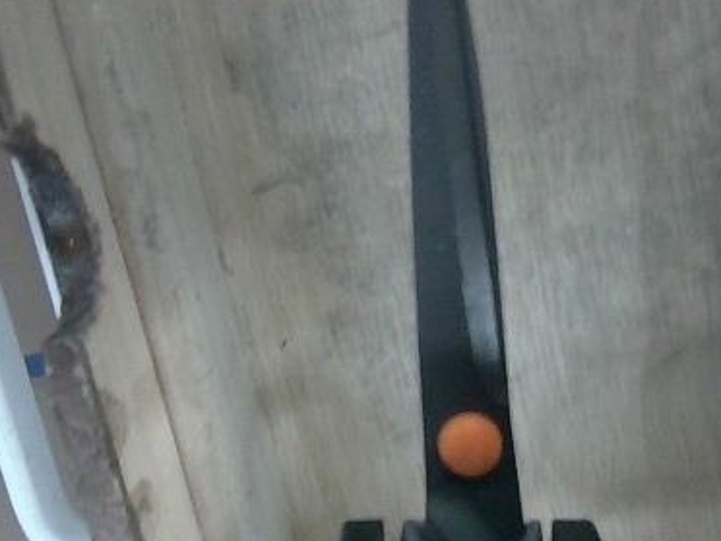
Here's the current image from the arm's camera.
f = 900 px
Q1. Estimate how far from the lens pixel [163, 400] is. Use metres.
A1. 0.205

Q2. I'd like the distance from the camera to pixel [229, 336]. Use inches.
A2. 9.3

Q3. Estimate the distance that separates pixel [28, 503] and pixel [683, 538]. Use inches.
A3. 6.8

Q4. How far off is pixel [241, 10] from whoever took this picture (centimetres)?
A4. 24.0

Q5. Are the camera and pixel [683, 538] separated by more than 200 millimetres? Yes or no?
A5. yes

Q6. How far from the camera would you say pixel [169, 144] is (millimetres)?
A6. 230

